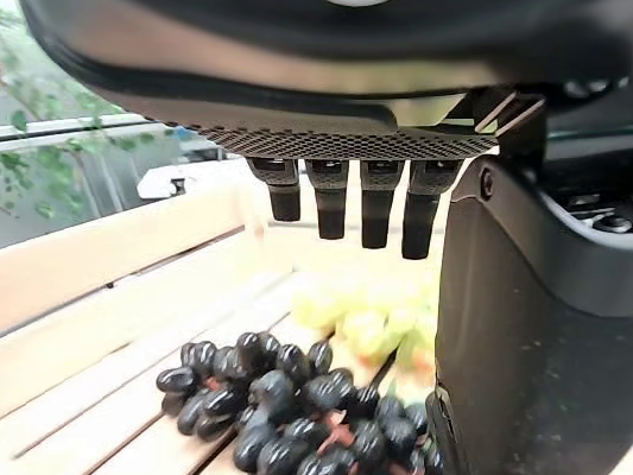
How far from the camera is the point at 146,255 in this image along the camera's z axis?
0.407m

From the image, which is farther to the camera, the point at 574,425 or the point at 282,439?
the point at 282,439

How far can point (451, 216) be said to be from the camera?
0.085 m

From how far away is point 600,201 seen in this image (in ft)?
0.186

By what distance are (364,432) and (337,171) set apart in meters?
0.134

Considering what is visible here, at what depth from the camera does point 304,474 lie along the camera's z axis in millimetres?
167

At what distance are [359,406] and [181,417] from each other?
12.5cm

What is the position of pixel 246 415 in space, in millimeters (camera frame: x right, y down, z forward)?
(-45, 115, 232)

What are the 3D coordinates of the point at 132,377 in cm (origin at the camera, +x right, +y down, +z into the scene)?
(-16.0, 12.3, 32.7)

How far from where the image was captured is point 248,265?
502 millimetres

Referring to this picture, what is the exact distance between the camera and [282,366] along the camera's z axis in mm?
243

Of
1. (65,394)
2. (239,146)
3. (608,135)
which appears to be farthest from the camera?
(65,394)

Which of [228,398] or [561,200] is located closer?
[561,200]

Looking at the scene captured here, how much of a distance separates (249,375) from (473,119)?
0.231 metres

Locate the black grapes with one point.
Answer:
(308, 444)

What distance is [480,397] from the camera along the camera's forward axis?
0.074 metres

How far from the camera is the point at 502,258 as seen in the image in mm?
64

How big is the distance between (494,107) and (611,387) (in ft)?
0.169
